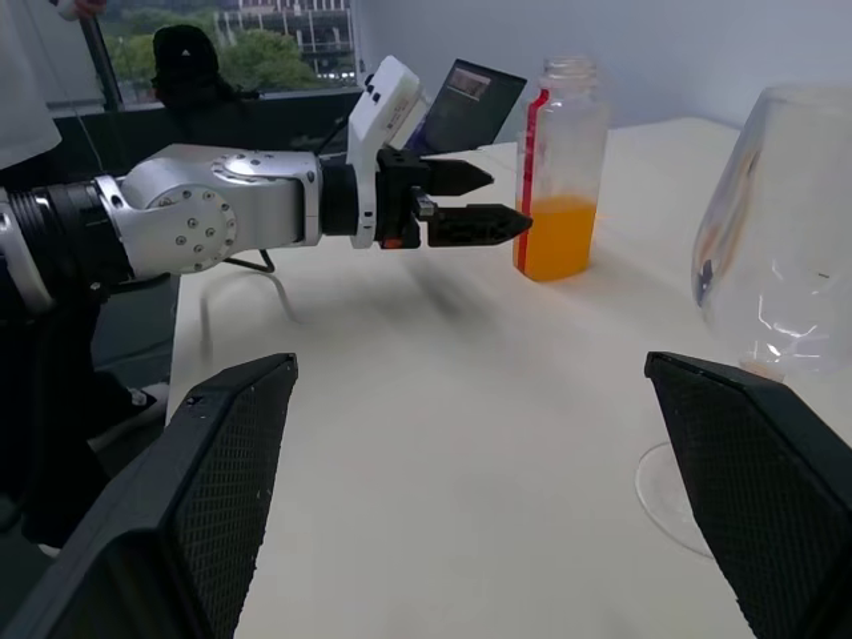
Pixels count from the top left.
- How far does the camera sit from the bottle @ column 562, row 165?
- It's roughly 387 mm from the lens.
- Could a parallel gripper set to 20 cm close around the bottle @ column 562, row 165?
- Yep
